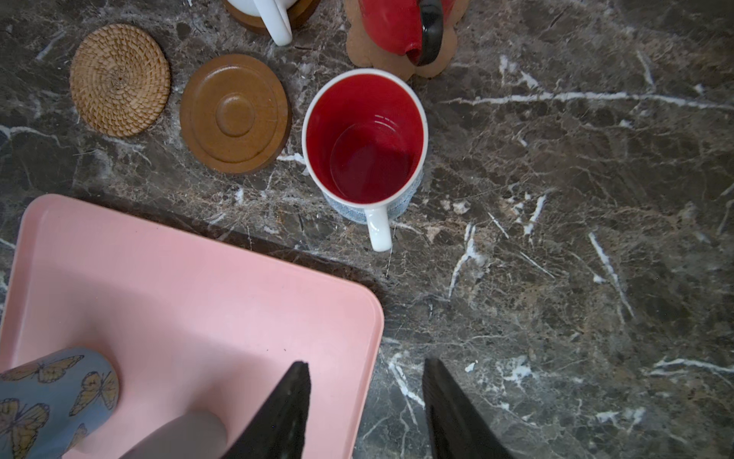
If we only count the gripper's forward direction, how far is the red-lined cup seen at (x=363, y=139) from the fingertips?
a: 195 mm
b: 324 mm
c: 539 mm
a
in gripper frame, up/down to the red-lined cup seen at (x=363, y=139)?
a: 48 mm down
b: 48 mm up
b
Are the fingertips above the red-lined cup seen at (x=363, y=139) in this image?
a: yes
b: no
b
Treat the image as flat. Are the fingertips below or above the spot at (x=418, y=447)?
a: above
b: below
a
